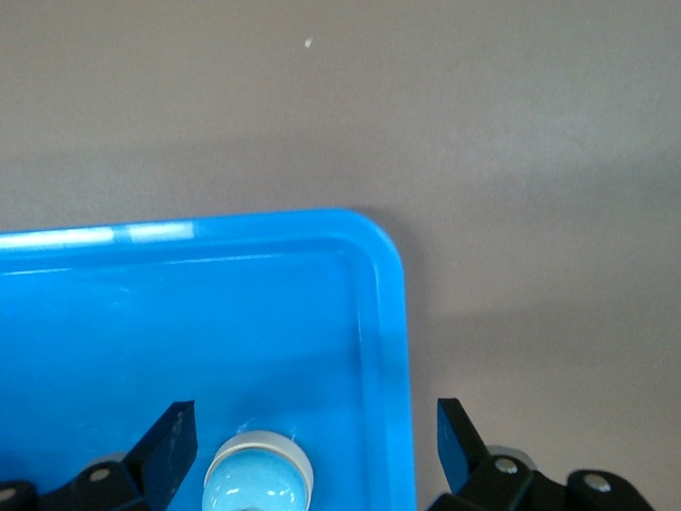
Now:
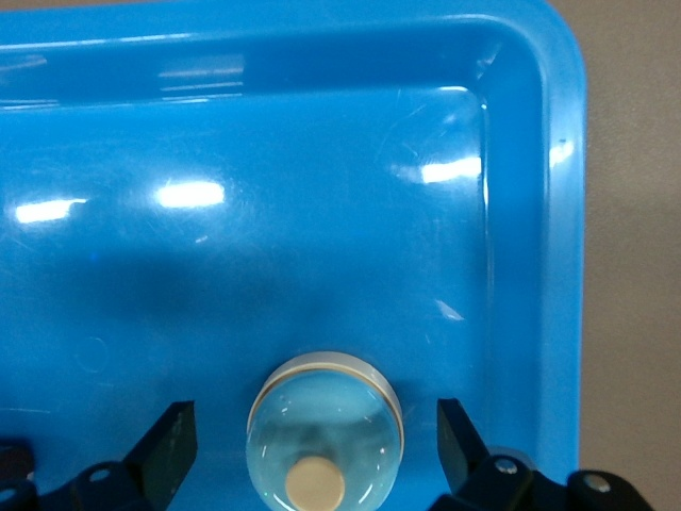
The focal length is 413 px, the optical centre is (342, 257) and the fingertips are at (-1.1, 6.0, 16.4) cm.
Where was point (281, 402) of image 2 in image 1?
[228, 475]
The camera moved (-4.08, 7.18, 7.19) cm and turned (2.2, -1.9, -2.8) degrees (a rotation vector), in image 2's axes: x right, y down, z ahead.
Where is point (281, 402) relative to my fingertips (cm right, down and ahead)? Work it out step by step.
In image 1: (228, 475)
Lens distortion: small
Corrected for the turn = (228, 475) rotated by (-2.2, 1.9, 2.8) degrees = (229, 488)
Parallax in y = 488 − 402 = 86 px
Pixels from centre = 488 − 257 = 231 px
Depth = (focal length × move down − pixels from centre × move ahead) ÷ parallax = (413 × 7.18 − 231 × 7.19) ÷ 86 = (2965.34 − 1660.89) ÷ 86 = 1304.45 ÷ 86 = 15.2 cm
Right of the camera = (x − centre x) × depth ÷ focal length = (281 − 342) × 15.2 ÷ 413 = -2.2 cm
Down from the camera = (y − centre y) × depth ÷ focal length = (402 − 257) × 15.2 ÷ 413 = 5.3 cm
Offset = (right, down, depth) − fingertips = (-2.2, 5.3, 15.2) − (-1.1, 6.0, 16.4) = (-1.1, -0.7, -1.2) cm
Would closing now pinch that exact spot? yes
